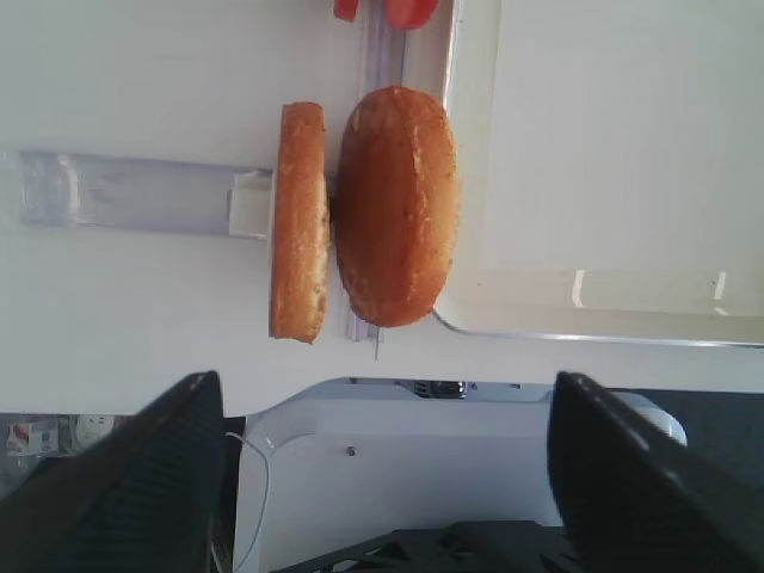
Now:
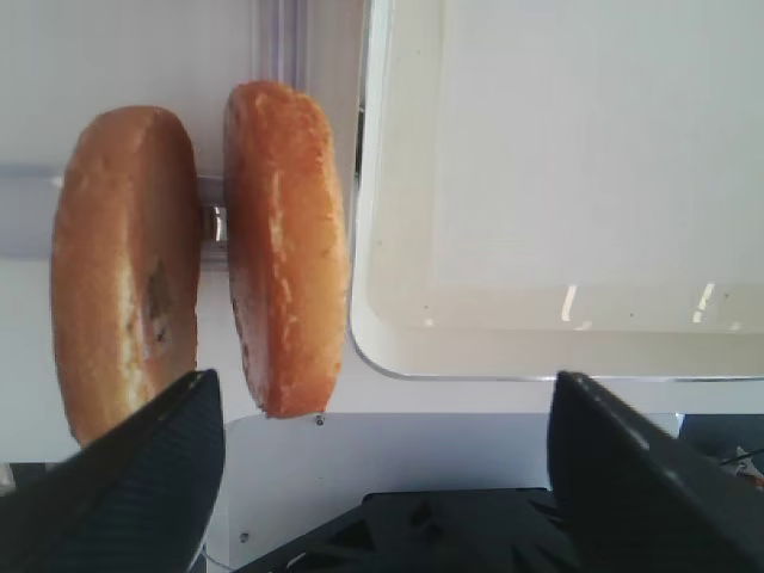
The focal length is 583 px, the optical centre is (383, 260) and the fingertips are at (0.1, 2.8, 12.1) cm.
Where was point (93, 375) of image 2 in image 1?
[299, 250]
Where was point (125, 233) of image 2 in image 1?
[322, 160]
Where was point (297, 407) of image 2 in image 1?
[418, 298]
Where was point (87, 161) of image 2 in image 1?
[295, 120]
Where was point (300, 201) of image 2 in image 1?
[431, 144]
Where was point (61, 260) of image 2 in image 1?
[285, 174]
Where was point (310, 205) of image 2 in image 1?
[438, 147]
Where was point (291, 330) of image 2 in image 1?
[425, 228]
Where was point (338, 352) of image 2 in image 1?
[452, 250]
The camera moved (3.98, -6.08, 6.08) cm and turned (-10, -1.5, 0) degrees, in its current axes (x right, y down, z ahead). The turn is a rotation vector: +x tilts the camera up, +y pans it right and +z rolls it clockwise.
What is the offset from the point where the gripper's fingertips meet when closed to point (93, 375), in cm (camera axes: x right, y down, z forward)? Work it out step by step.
In image 1: (299, 250)
Lens distortion: small
Corrected for the turn = (299, 250) rotated by (10, 1.5, 0) degrees = (313, 147)
Parallax in y = 147 − 375 = -228 px
Pixels from centre = 147 − 260 = -113 px
Depth = (focal length × move down − pixels from centre × move ahead) ÷ parallax = (583 × (-6.08) − (-113) × 6.08) ÷ (-228) = (-3544.64 − (-687.04)) ÷ (-228) = -2857.6 ÷ (-228) = 12.5 cm
Right of the camera = (x − centre x) × depth ÷ focal length = (93 − 383) × 12.5 ÷ 583 = -6.2 cm
Down from the camera = (y − centre y) × depth ÷ focal length = (375 − 260) × 12.5 ÷ 583 = 2.5 cm
Offset = (right, down, depth) − fingertips = (-6.2, 2.5, 12.5) − (0.1, 2.8, 12.1) = (-6.3, -0.3, 0.4) cm
Between the fingers? no
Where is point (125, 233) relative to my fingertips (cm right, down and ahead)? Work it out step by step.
In image 1: (322, 160)
Lens distortion: small
Corrected for the turn = (322, 160) rotated by (10, 1.5, 0) degrees = (335, 51)
Parallax in x = 335 − 125 = 210 px
Pixels from centre = 335 − 383 = -48 px
Depth = (focal length × move right − pixels from centre × move ahead) ÷ parallax = (583 × 3.98 − (-48) × 6.08) ÷ 210 = (2320.34 − (-291.84)) ÷ 210 = 2612.18 ÷ 210 = 12.4 cm
Right of the camera = (x − centre x) × depth ÷ focal length = (125 − 383) × 12.4 ÷ 583 = -5.5 cm
Down from the camera = (y − centre y) × depth ÷ focal length = (233 − 260) × 12.4 ÷ 583 = -0.6 cm
Offset = (right, down, depth) − fingertips = (-5.5, -0.6, 12.4) − (0.1, 2.8, 12.1) = (-5.6, -3.4, 0.3) cm
Between the fingers? no
